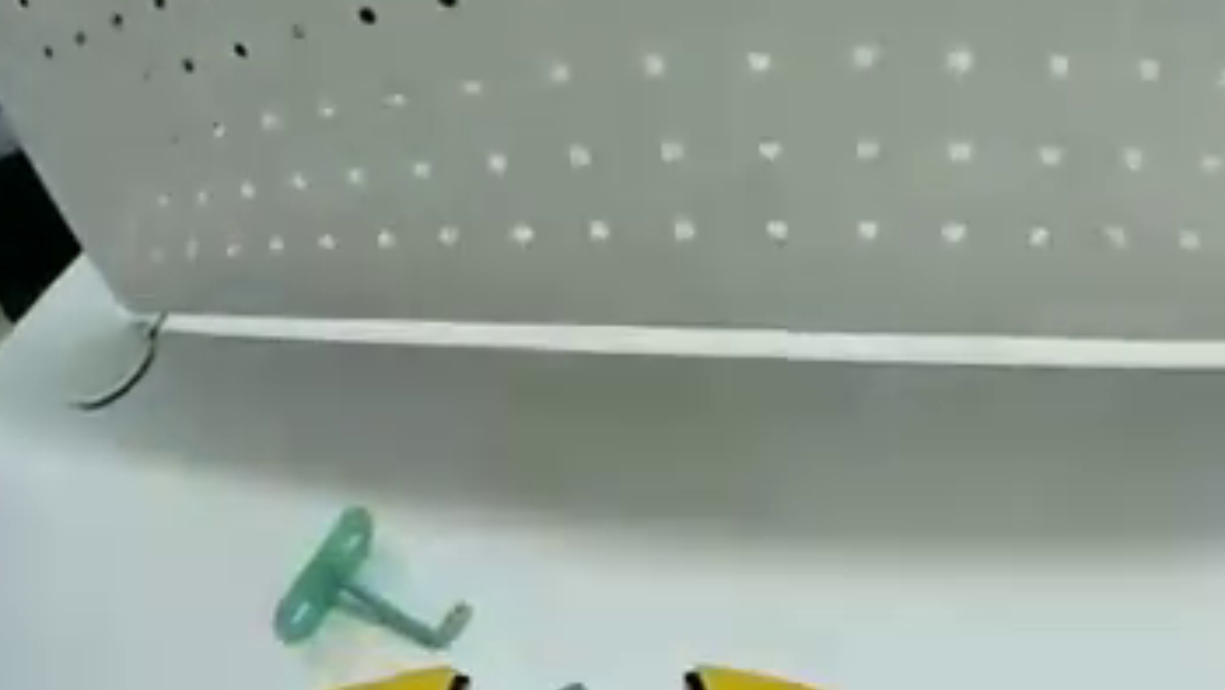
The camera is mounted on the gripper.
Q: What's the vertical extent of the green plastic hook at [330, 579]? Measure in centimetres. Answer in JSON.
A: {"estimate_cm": 1.8}
